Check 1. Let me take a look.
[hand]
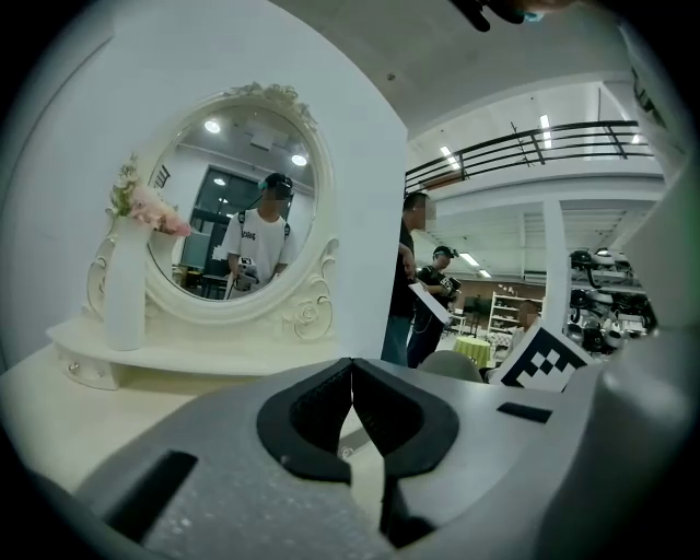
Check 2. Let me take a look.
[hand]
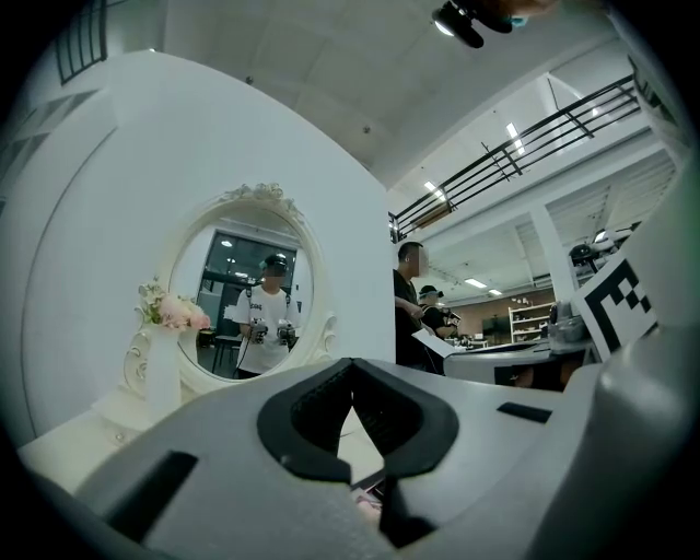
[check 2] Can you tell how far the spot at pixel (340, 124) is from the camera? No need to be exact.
323 cm
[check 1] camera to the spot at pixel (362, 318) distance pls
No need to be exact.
61 cm
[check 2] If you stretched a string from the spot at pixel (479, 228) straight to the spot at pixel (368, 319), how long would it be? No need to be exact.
247 cm
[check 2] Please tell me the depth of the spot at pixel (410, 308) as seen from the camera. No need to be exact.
91 cm
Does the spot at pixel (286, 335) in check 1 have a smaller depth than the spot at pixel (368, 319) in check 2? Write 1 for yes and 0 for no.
1
